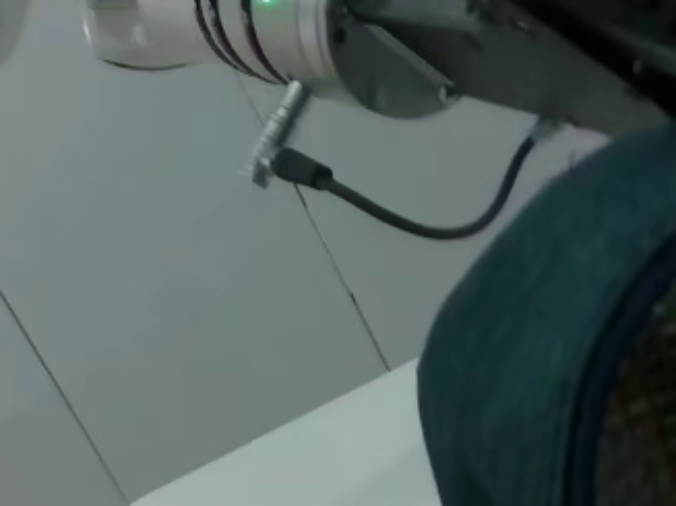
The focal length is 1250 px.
Checking the point at (555, 106) against the point at (441, 186), the farther from the camera turns out to be the point at (441, 186).
From the lens, the point at (178, 213) is about 1.28 m away.
The point at (230, 242) appears at a camera distance of 1.29 m.
The estimated depth of the point at (234, 209) from the camera is 1.28 m.
The point at (129, 106) lies at roughly 1.24 m from the camera.
The point at (381, 259) appears at a camera distance of 1.29 m.
As the crow flies, the point at (178, 213) to the point at (381, 259) is 0.21 m.
